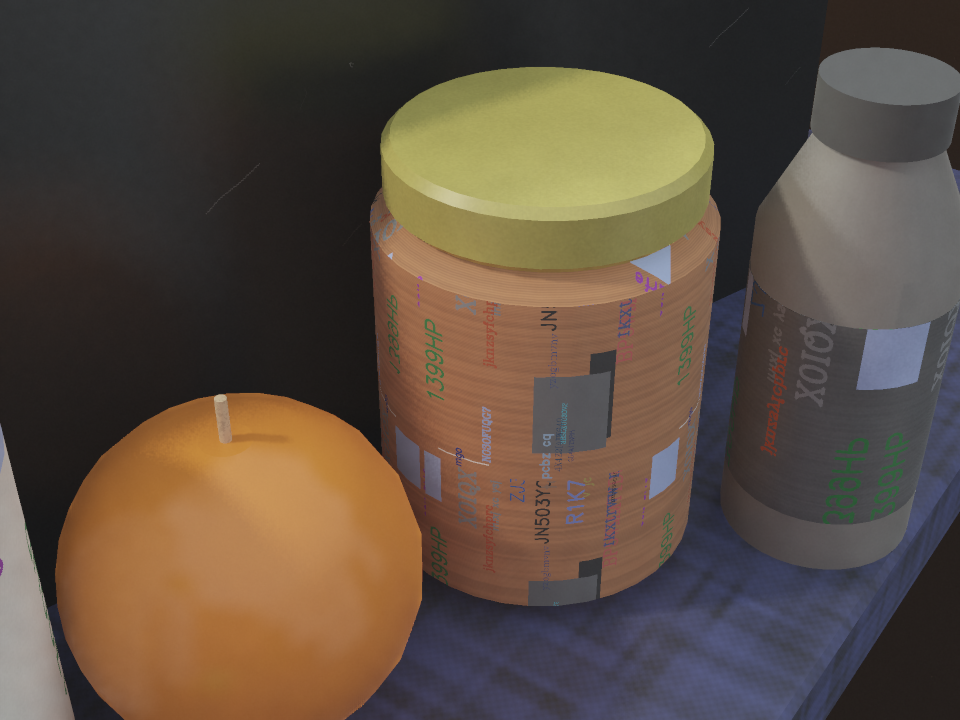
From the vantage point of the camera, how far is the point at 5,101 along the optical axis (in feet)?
0.883

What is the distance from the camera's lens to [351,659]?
270 millimetres

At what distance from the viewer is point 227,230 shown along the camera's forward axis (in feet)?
1.036

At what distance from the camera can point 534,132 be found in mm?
298

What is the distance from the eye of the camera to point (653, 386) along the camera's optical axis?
299 mm

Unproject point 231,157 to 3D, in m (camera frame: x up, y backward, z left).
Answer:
(0.045, -0.307, 0.055)

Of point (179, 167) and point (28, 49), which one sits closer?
point (28, 49)

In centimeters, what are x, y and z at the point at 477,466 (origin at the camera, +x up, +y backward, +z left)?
(-2.3, -30.6, 0.1)

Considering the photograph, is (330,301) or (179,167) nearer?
(179,167)

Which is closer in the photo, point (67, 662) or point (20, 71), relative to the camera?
point (20, 71)

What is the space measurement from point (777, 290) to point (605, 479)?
58 mm

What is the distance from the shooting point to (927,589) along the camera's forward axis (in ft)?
3.981

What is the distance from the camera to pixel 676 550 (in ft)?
1.152

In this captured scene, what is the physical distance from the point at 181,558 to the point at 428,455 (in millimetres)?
72

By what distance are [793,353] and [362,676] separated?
121mm

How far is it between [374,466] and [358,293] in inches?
2.96

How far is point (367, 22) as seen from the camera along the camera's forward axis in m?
0.313

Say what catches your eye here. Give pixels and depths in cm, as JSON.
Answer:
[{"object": "jar", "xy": [544, 326], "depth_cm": 28.1}]
